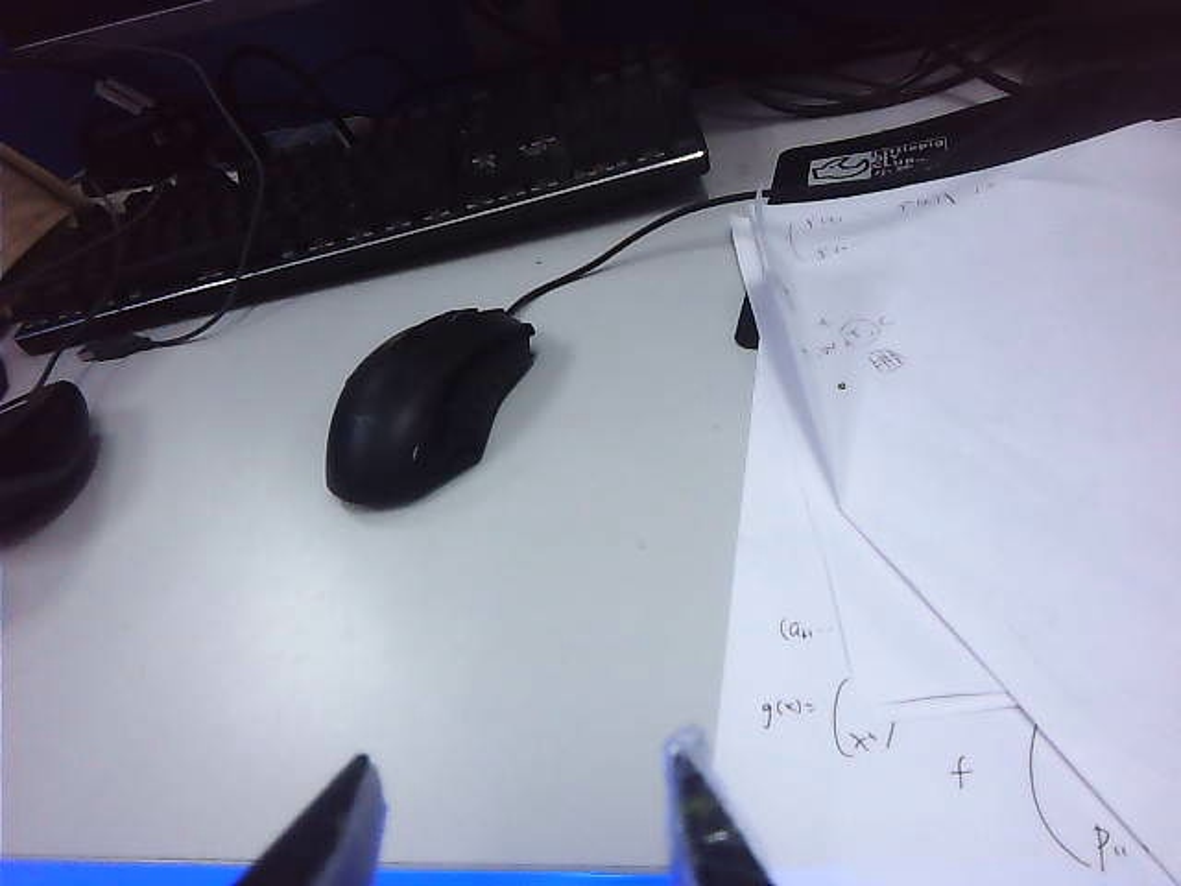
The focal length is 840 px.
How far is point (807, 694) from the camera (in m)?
0.231
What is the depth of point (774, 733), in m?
0.225
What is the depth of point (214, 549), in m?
0.338
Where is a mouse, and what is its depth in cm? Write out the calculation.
Position in the image: (419, 401)
Endpoints: (357, 369), (487, 439)
Size in pixels = √((487 - 357)² + (439 - 369)²) = 148 px
True size ≈ 6.3 cm
Depth = focal length · true size / size in pixels = 840 · 6.3 / 148 = 35.8 cm
